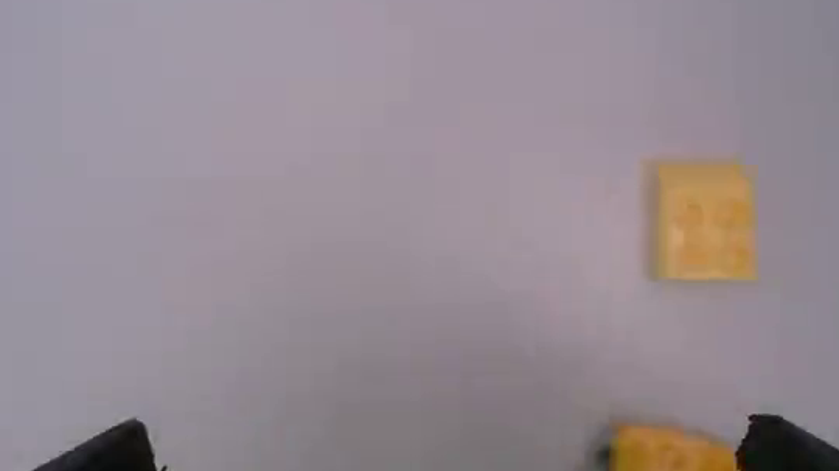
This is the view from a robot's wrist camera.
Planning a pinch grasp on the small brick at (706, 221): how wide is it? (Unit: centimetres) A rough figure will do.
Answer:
Close to 4 cm.
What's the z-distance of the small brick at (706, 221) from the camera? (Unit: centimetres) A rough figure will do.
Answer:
It's roughly 22 cm from the lens.
